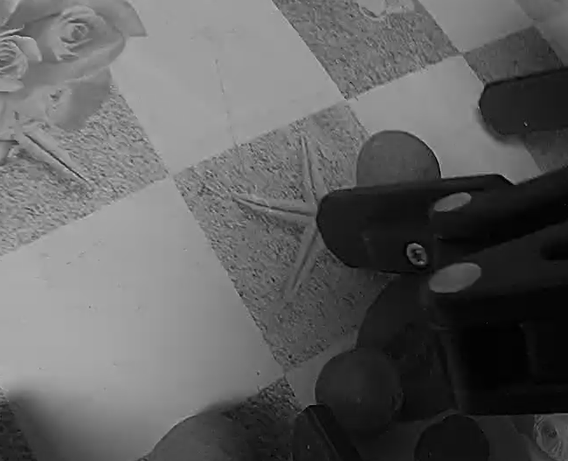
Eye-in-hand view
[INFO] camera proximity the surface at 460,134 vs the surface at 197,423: the surface at 197,423
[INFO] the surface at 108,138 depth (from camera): 5.7 inches
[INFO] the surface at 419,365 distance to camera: 6.0 inches
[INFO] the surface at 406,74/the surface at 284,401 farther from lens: the surface at 406,74
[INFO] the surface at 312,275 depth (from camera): 5.9 inches
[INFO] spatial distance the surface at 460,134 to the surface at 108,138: 4.8 inches
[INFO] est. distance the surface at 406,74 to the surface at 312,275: 3.4 inches
